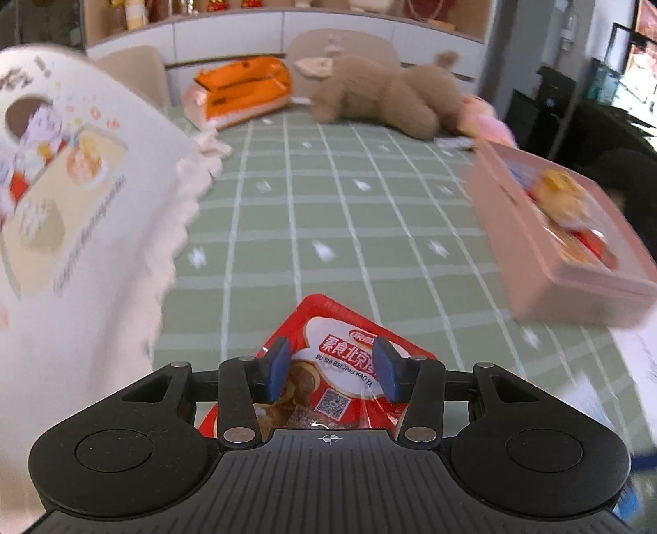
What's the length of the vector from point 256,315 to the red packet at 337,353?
Close to 0.069 meters.
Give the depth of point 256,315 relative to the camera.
Its depth is about 0.193 meters.
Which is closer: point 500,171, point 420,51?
It looks like point 500,171 is nearer.
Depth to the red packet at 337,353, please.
Its depth is about 0.148 meters.
